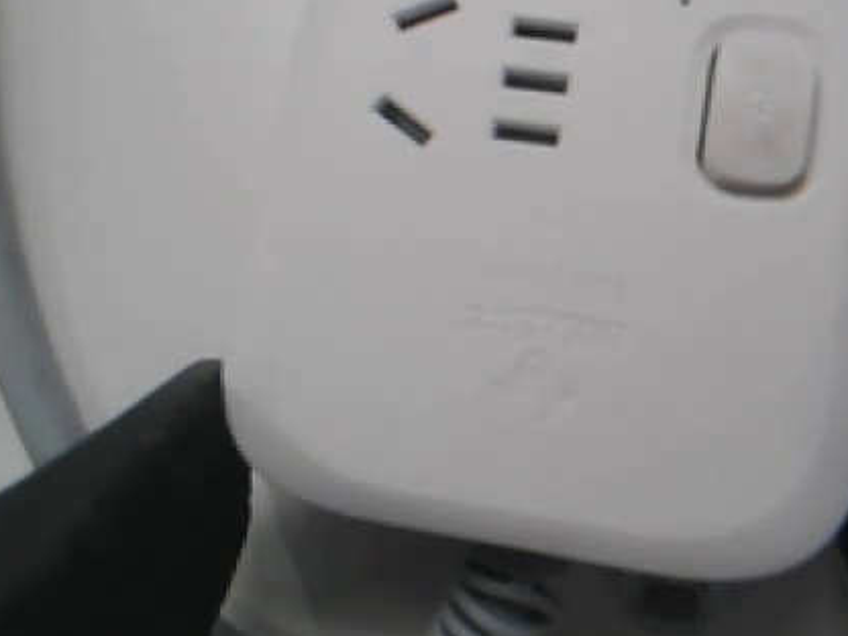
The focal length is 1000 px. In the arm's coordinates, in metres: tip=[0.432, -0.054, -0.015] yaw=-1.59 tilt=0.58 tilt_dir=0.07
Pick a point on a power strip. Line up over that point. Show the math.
Power strip: pixel (565, 274)
Where the gripper would land: (556, 477)
Offset right in the picture ≈ 0.002 m
Offset up in the picture ≈ 0.020 m
Picture right, in the arm's axes = (cos(yaw), sin(yaw)) = (cos(-1.59), sin(-1.59)) = (-0.019, -1.000)
Picture up, in the arm's axes = (-sin(yaw), cos(yaw)) = (1.000, -0.019)
Move = offset right × picture right + offset up × picture up = 0.002 × (-0.019, -1.000) + 0.020 × (1.000, -0.019) = (0.020, -0.002) m
Goal = tip + move = (0.432, -0.054) + (0.020, -0.002) = (0.452, -0.056) m
Distance to move = √(0.020² + (-0.002)²) = 0.02010 m
Lined up before moving (within 0.02 m)? 0.02010 ≥ 0.02, so no
